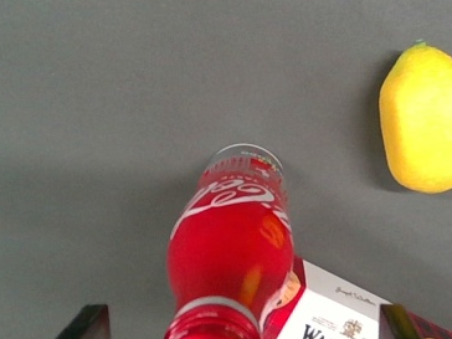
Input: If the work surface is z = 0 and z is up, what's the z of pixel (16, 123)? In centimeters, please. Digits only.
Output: 0.0
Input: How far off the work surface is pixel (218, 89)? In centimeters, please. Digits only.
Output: 0.0
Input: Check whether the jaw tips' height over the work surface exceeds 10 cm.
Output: yep
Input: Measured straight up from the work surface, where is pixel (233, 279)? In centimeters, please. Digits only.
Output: 14.5
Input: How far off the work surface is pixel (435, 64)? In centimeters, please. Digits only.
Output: 3.9
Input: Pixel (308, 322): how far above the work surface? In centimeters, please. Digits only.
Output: 3.8
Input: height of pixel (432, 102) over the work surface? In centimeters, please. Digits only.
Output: 4.6
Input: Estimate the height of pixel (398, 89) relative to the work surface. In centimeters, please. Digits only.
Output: 3.6
